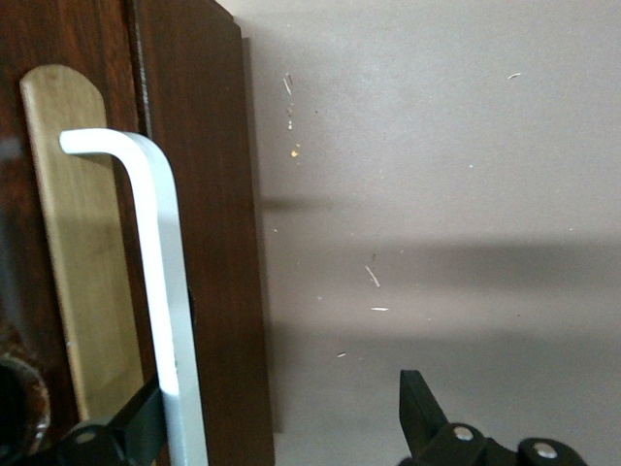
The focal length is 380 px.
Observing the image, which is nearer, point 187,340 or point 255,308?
point 187,340

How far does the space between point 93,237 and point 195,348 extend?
0.262 feet

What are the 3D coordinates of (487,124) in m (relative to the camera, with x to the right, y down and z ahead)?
(0.104, -0.067, 0.223)

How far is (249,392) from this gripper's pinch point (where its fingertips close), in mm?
107

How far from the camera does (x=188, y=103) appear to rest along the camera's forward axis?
184mm

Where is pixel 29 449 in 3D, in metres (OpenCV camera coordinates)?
(-0.087, 0.065, 0.115)

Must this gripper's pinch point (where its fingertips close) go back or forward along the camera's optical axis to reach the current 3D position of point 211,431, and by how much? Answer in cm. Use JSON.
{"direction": "forward", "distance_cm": 3.3}

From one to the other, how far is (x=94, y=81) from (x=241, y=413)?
0.20 m

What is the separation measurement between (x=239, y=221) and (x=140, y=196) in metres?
0.13

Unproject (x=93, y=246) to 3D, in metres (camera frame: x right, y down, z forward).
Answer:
(-0.078, 0.003, 0.132)

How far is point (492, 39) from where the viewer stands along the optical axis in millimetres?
214

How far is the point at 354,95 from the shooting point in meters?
0.24

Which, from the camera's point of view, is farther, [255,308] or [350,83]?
[255,308]

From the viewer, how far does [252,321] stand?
0.869 ft

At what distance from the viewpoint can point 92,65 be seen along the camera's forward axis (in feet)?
0.43

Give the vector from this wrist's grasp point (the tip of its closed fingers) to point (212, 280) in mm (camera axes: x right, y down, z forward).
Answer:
(-45, -39, 41)

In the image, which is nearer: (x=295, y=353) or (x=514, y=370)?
(x=514, y=370)

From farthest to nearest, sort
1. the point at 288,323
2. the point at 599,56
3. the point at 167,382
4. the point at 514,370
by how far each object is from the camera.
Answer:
the point at 288,323, the point at 514,370, the point at 599,56, the point at 167,382

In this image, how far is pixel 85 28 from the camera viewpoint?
13.0 centimetres

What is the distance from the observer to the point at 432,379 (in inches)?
10.31

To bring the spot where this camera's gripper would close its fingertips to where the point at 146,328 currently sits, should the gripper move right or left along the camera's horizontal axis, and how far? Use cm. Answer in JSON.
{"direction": "left", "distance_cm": 5.7}

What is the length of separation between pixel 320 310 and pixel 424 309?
73 mm

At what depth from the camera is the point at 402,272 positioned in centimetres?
25.4

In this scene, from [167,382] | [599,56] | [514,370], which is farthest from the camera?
[514,370]

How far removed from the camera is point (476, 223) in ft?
0.77

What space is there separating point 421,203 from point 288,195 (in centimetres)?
9.1

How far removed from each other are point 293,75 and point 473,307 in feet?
0.64
